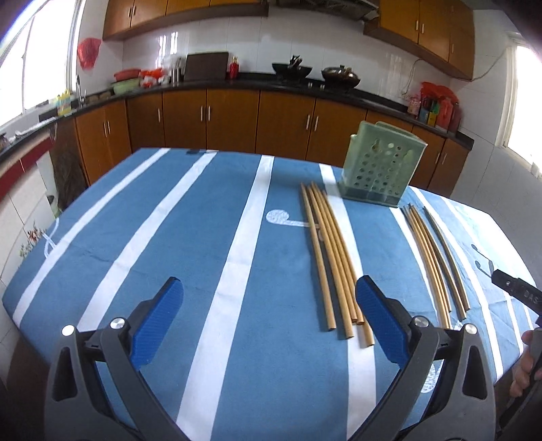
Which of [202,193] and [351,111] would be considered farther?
[351,111]

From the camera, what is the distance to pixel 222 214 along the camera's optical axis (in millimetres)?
285

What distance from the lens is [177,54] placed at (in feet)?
4.585

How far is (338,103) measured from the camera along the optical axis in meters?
1.202

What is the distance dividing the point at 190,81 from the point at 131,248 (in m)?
1.864

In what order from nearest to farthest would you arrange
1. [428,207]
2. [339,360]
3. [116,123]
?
1. [339,360]
2. [428,207]
3. [116,123]

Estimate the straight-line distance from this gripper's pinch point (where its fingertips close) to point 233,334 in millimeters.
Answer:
76

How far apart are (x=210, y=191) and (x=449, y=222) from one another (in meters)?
0.518

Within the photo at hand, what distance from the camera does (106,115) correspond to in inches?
41.41

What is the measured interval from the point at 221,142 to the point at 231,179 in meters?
1.243

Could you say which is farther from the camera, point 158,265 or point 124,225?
point 124,225

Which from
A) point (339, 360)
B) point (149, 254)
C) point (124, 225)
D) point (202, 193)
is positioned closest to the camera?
point (339, 360)

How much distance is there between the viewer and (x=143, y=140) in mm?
1446

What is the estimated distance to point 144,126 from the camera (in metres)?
1.361

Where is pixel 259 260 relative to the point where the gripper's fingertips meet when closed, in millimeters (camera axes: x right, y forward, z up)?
(-12, 99, -8)

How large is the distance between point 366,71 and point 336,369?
216.0 cm

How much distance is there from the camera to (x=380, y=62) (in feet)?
4.355

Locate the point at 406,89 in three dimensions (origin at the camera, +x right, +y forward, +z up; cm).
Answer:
(135.8, 143.0, 131.3)

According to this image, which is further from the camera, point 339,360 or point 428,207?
point 428,207

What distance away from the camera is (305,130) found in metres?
1.353

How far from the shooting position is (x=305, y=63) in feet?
4.780

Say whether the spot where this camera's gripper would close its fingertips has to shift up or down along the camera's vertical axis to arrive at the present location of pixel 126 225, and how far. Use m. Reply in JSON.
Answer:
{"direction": "up", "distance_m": 0.029}

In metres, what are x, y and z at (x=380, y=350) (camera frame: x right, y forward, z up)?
(0.106, 0.151, -0.123)

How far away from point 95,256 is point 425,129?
1.908 metres

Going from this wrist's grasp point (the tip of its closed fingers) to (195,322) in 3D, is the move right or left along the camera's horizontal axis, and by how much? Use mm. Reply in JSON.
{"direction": "left", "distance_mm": 67}

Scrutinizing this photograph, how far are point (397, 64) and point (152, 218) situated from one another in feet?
7.544

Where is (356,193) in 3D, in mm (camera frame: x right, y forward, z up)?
(155, 350, 51)
